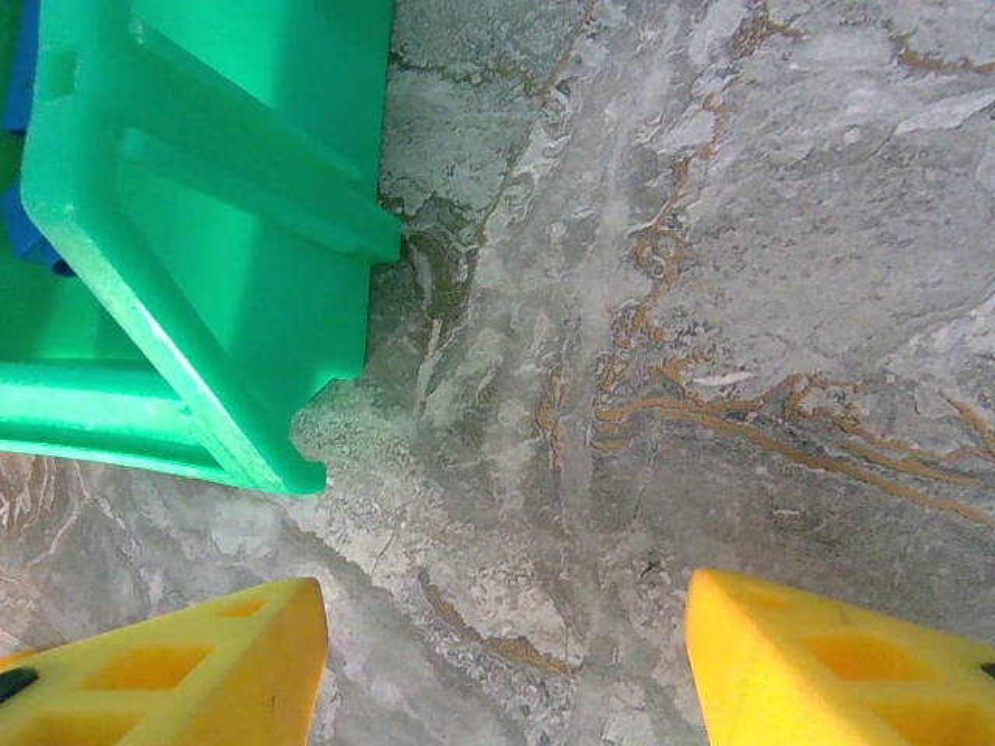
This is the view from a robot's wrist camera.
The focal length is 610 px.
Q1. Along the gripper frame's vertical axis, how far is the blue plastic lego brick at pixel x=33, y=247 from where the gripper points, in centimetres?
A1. 3.6 centimetres up

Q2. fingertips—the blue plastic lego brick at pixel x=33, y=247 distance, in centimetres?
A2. about 14.6 centimetres

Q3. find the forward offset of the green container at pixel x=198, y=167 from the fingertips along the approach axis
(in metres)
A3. about 0.023 metres

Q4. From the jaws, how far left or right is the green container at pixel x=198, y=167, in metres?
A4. 0.045 metres left

